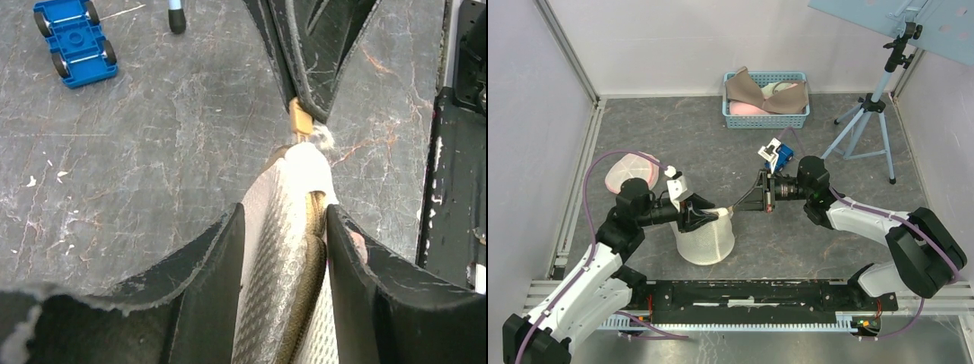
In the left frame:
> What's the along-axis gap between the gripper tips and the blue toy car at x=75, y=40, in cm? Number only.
27.5
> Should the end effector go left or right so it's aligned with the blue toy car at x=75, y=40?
left
